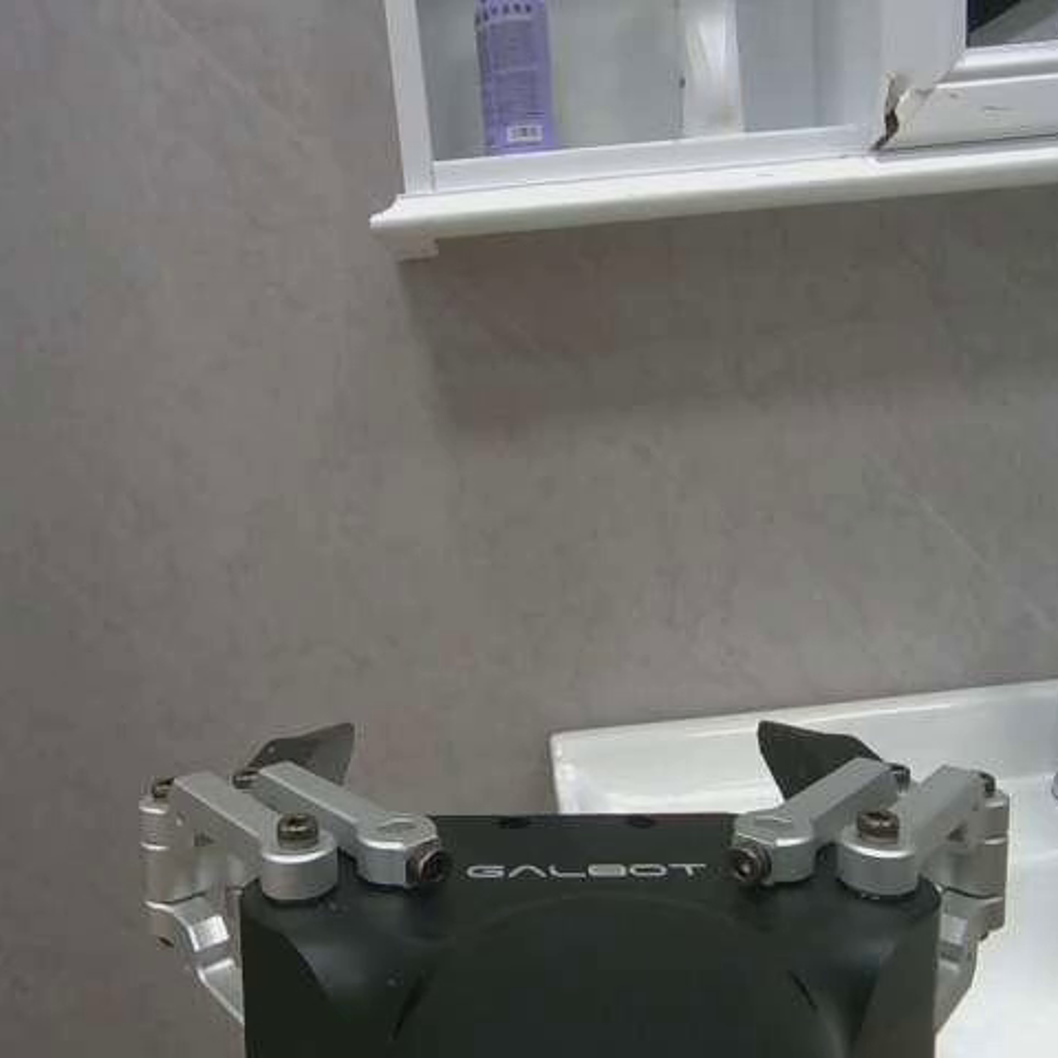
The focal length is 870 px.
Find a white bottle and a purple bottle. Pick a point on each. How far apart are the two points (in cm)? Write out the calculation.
White bottle: pixel (710, 65), depth ≈ 51.2 cm
Purple bottle: pixel (514, 73), depth ≈ 51.4 cm
Offset across the image ≈ 11.7 cm
Depth offset = 51.4 - 51.2 = 0.2 cm
Distance = √(offset across the image² + depth offset²) = √(11.7² + 0.2²) = 11.7 cm
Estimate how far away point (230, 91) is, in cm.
58.7
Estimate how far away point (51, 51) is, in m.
0.58
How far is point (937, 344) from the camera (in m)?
0.63
